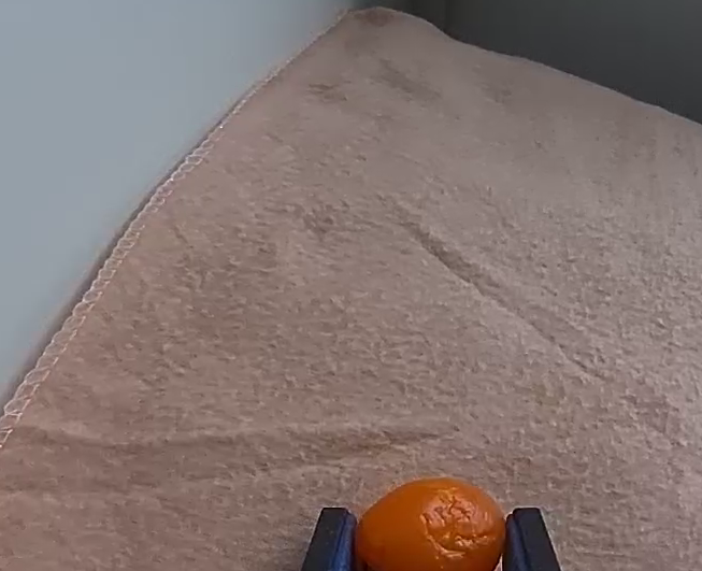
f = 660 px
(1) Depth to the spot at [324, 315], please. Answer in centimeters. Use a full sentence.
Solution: The depth of the spot at [324, 315] is 15.7 centimeters.
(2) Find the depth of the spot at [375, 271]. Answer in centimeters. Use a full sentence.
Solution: The distance between the lens and the spot at [375, 271] is 17.0 centimeters.
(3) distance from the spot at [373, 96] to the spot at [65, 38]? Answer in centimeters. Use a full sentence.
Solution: From the spot at [373, 96] to the spot at [65, 38] it is 13.5 centimeters.
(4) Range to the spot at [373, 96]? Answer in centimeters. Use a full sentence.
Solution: In this image, the depth of the spot at [373, 96] is roughly 22.9 centimeters.
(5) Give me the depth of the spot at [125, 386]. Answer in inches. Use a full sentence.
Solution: The camera is separated from the spot at [125, 386] by 5.3 inches.
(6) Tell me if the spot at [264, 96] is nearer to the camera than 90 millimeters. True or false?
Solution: false
